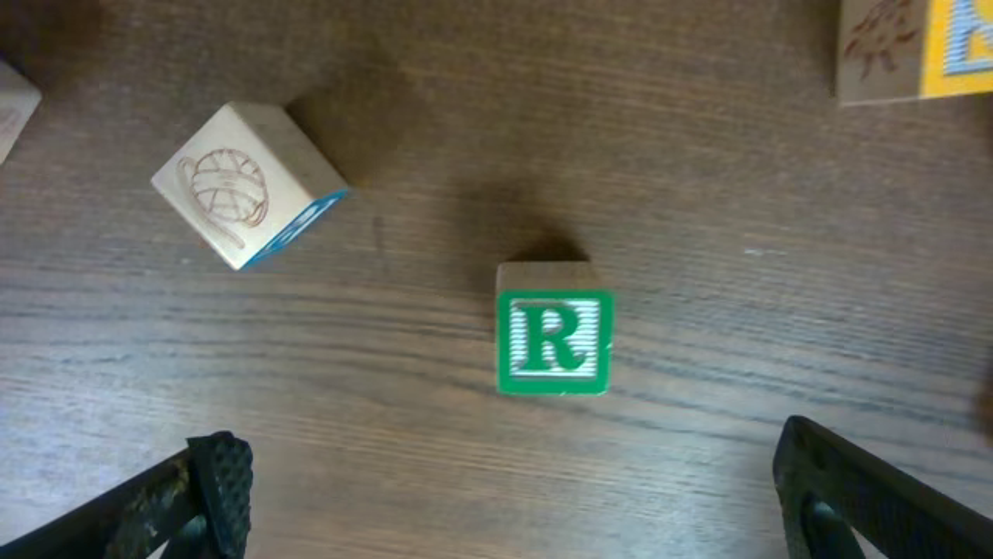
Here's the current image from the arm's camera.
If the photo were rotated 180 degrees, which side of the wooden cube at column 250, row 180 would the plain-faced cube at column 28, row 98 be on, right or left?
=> Right
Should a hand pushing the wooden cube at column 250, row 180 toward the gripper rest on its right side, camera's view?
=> No
